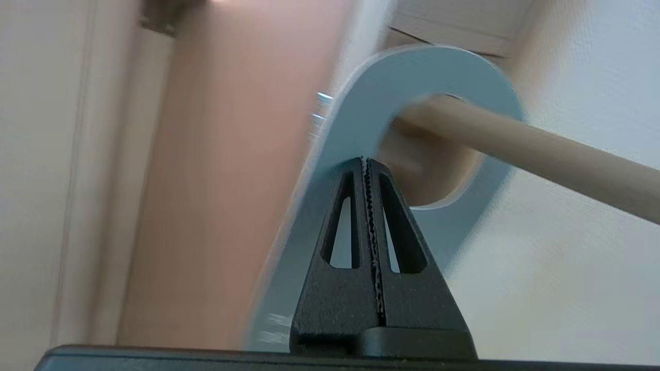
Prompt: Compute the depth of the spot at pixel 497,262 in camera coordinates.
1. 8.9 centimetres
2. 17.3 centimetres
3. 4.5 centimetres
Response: 2

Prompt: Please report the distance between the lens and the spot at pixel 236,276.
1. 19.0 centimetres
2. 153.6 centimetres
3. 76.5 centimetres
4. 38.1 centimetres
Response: 4

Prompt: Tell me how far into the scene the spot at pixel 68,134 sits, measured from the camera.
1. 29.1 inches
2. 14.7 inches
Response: 2

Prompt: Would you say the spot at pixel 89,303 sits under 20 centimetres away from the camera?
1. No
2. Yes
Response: 1

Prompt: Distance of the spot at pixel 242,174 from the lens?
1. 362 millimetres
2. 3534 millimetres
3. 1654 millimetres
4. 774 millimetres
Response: 1

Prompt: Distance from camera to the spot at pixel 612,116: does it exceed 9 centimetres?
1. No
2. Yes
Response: 2

